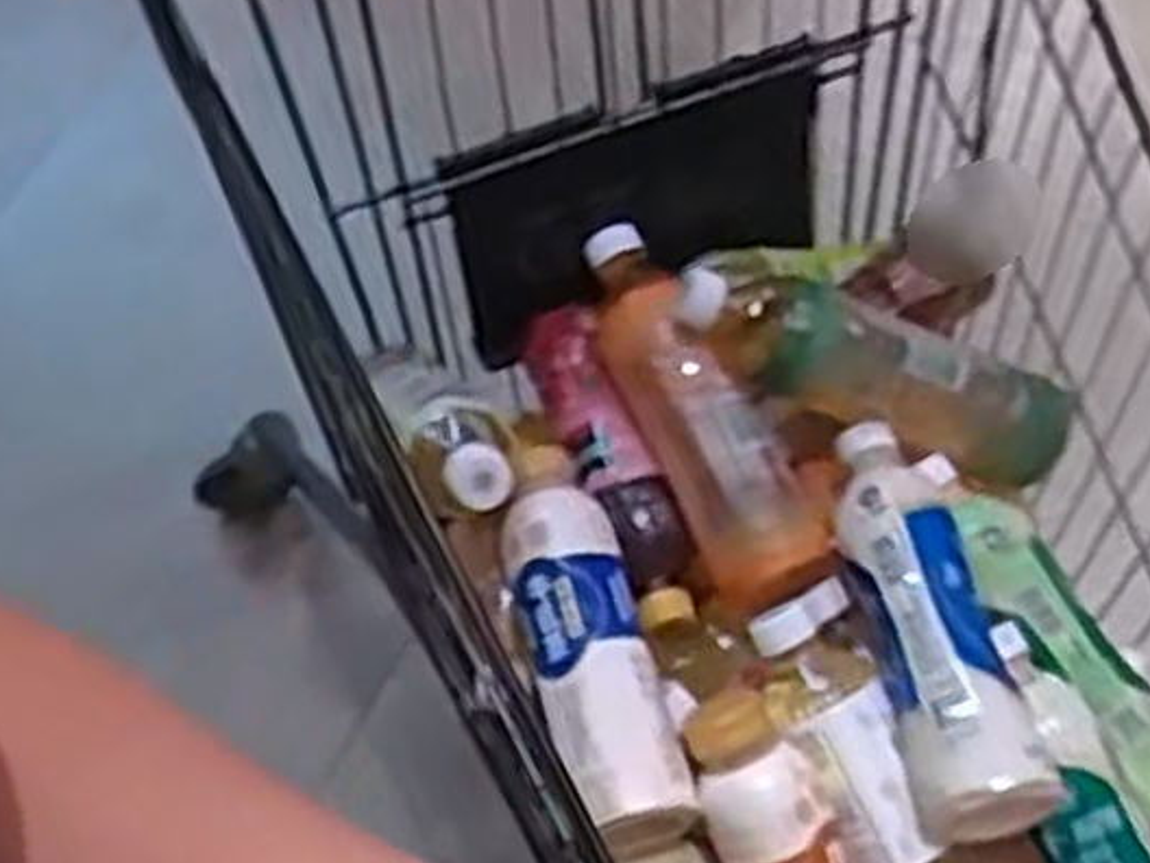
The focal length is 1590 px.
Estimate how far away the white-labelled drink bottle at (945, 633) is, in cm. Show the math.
Opposite edges: (844, 431), (1004, 838)
Physical size ≈ 21.9 cm
Apparent size = √((1004 - 844)² + (838 - 431)²) = 437 px
Depth = focal length × physical size / apparent size = 1590 × 21.9 / 437 = 79.7 cm
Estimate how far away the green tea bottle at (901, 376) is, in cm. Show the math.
Opposite edges: (678, 295), (1064, 446)
Physical size ≈ 22.8 cm
Apparent size = √((1064 - 678)² + (446 - 295)²) = 414 px
Depth = focal length × physical size / apparent size = 1590 × 22.8 / 414 = 87.6 cm
